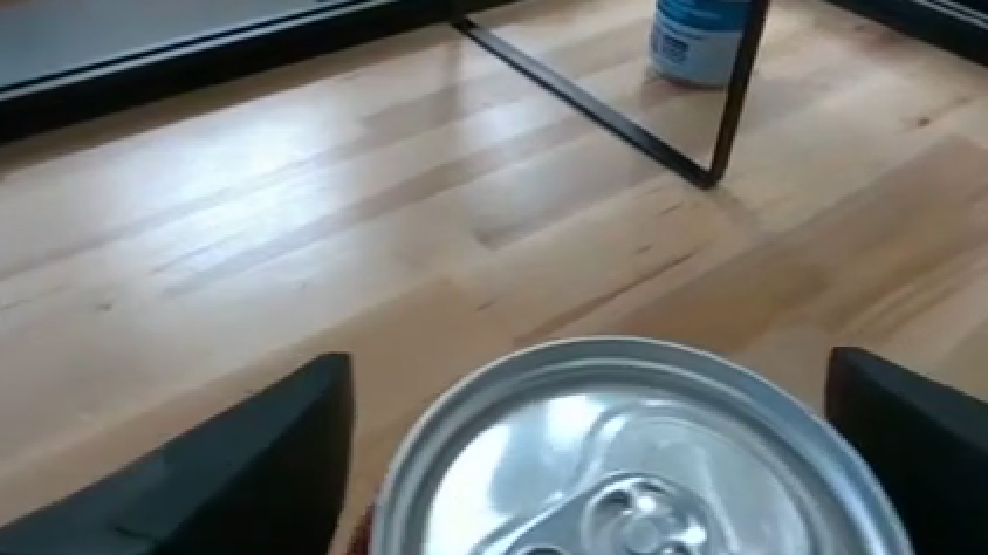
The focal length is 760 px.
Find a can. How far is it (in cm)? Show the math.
Position in the image: (637, 523)
Opposite edges: (375, 505), (890, 505)
Apparent span = 890 - 375 = 515 px
Physical span: about 5.3 cm
Depth = focal length * physical span / apparent span = 760 * 5.3 / 515 = 7.8 cm
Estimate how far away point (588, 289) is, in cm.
28.4
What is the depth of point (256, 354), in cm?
25.3
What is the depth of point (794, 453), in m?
0.08
